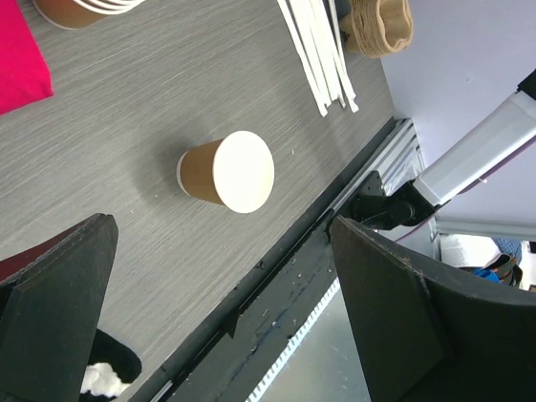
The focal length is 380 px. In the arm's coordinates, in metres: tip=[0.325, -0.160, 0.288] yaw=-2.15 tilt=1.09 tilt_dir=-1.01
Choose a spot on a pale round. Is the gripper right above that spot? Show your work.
Pale round: pixel (244, 167)
Spot straight below the gripper: (45, 207)
Error right in the picture ≈ 0.175 m
Error up in the picture ≈ 0.041 m
Picture right, in the arm's axes = (cos(yaw), sin(yaw)) = (cos(-2.15), sin(-2.15)) = (-0.547, -0.837)
Picture up, in the arm's axes = (-sin(yaw), cos(yaw)) = (0.837, -0.547)
Move = error right * picture right + error up * picture up = 0.175 * (-0.547, -0.837) + 0.041 * (0.837, -0.547) = (-0.061, -0.169) m
Target = tip + move = (0.325, -0.160) + (-0.061, -0.169) = (0.264, -0.329) m
Length of the move = sqrt((-0.061)^2 + (-0.169)^2) = 0.180 m
Lined up (within 0.02 m)? 0.180 >= 0.02, so no
